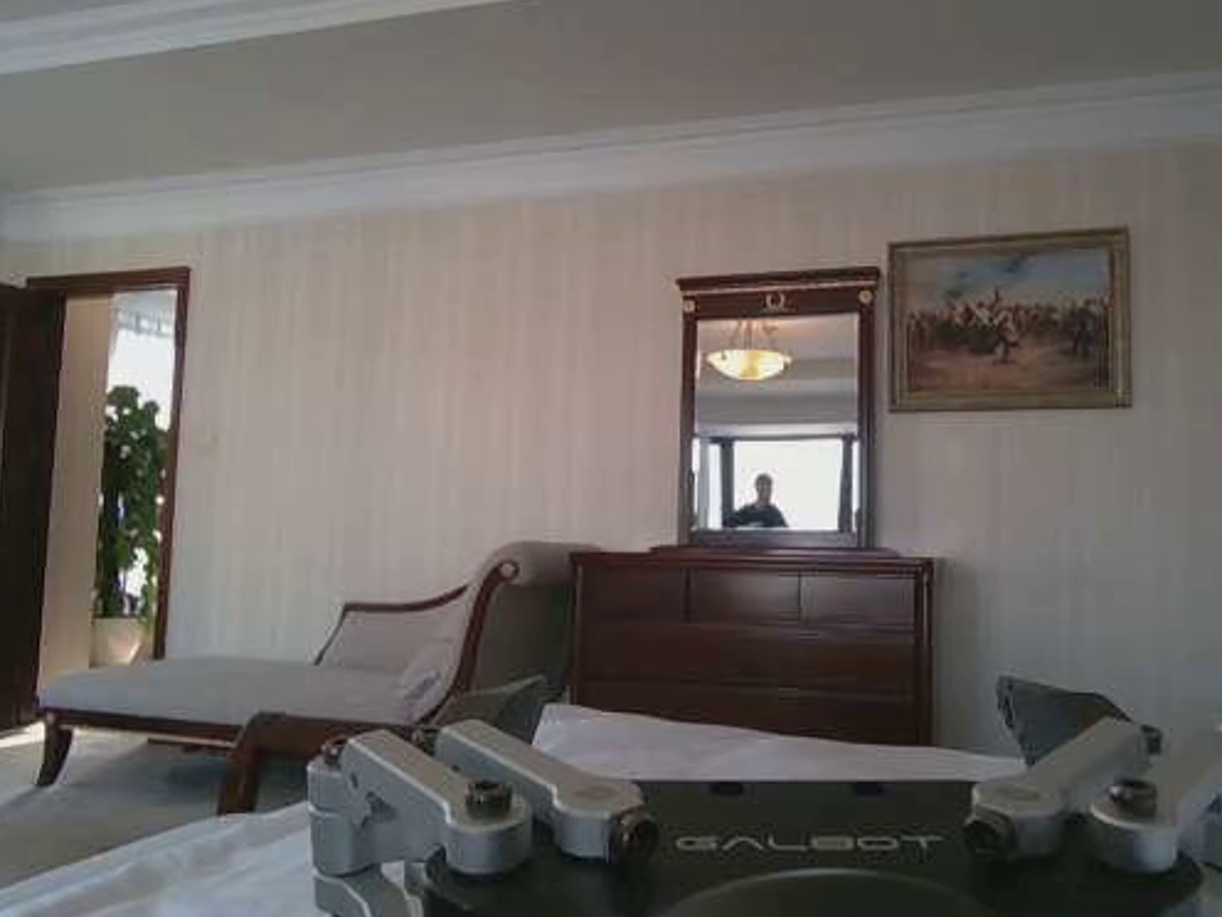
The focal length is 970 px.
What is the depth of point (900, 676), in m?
2.825
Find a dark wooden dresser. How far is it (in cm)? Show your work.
Position in the image: (750, 644)
Edge pixels: (574, 626), (933, 650)
Apparent span = √((933 - 574)² + (650 - 626)²) = 360 px
Real span ≈ 113.2 cm
Depth = focal length × real span / apparent span = 970 × 113.2 / 360 = 305.0 cm
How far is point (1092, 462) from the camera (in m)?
3.178
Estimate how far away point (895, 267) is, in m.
3.397
